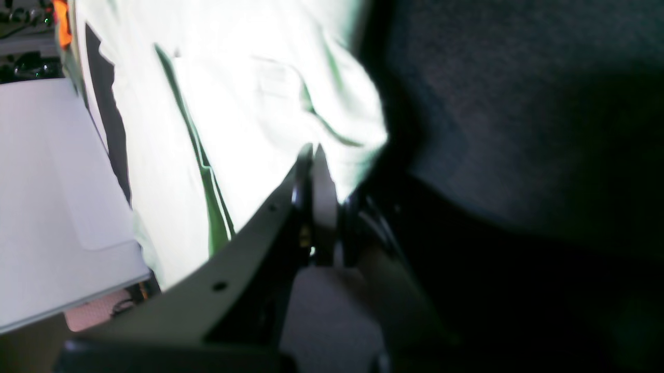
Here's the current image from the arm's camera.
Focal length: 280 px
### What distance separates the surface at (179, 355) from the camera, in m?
0.039 meters

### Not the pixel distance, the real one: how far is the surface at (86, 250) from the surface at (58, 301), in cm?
11.2 centimeters

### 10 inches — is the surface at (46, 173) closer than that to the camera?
no

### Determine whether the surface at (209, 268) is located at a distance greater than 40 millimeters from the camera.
yes

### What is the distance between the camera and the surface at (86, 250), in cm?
63.6 centimeters

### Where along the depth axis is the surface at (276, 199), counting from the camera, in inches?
3.5 inches

